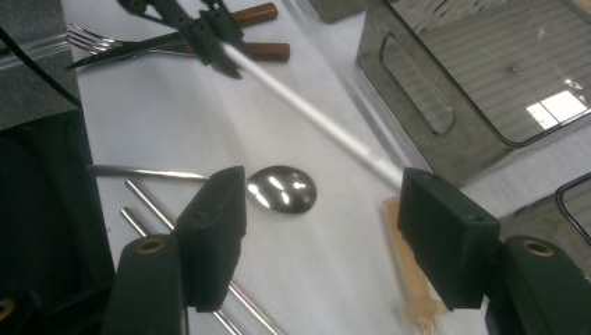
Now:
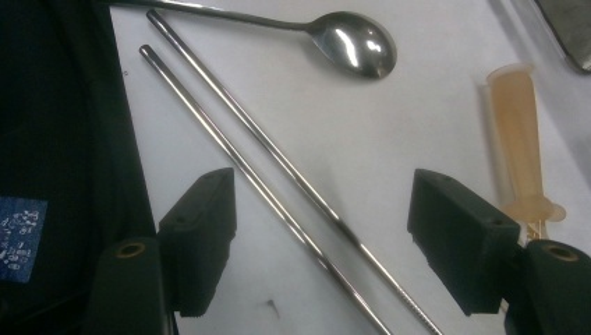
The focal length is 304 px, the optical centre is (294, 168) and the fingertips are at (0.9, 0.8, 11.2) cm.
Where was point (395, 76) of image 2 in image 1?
[317, 207]
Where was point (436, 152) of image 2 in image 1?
[353, 265]
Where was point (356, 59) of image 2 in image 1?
[286, 197]
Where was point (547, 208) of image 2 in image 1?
[432, 306]
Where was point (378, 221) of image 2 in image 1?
[313, 331]
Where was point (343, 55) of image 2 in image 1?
[276, 196]
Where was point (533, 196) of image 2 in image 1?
[422, 297]
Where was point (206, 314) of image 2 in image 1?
out of view
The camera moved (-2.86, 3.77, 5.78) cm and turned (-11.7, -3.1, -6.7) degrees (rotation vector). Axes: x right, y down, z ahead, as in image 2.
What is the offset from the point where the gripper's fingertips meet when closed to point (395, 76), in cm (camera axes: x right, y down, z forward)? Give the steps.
In image 1: (317, 207)
Lens distortion: small
Without the rotation = (317, 207) rotated by (11.7, 3.1, 6.7) degrees = (332, 148)
Shift in y = 148 - 76 = 72 px
Pixels from centre = 148 - 168 = -20 px
Depth = (focal length * move down - pixels from centre * move ahead) / shift = (304 * 3.77 - (-20) * 5.78) / 72 = (1146.08 - (-115.6)) / 72 = 1261.68 / 72 = 17.5 cm
Right of the camera = (x - centre x) * depth / focal length = (395 - 294) * 17.5 / 304 = 5.8 cm
Down from the camera = (y - centre y) * depth / focal length = (76 - 168) * 17.5 / 304 = -5.3 cm
From the fingertips = (right, down, depth) - fingertips = (5.8, -5.3, 17.5) - (0.9, 0.8, 11.2) = (4.9, -6.1, 6.3) cm
Between the fingers? no
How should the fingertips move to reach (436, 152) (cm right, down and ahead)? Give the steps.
In image 1: (353, 265)
Lens distortion: small
Without the rotation = (353, 265) rotated by (11.7, 3.1, 6.7) degrees = (359, 208)
Shift in x = 359 - 436 = -77 px
Pixels from centre = 359 - 294 = 65 px
Depth = (focal length * move right - pixels from centre * move ahead) / shift = (304 * (-2.86) - 65 * 5.78) / (-77) = (-869.44 - 375.7) / (-77) = -1245.14 / (-77) = 16.2 cm
Right of the camera = (x - centre x) * depth / focal length = (436 - 294) * 16.2 / 304 = 7.6 cm
Down from the camera = (y - centre y) * depth / focal length = (152 - 168) * 16.2 / 304 = -0.9 cm
From the fingertips = (right, down, depth) - fingertips = (7.6, -0.9, 16.2) - (0.9, 0.8, 11.2) = (6.7, -1.7, 5.0) cm
Between the fingers? no
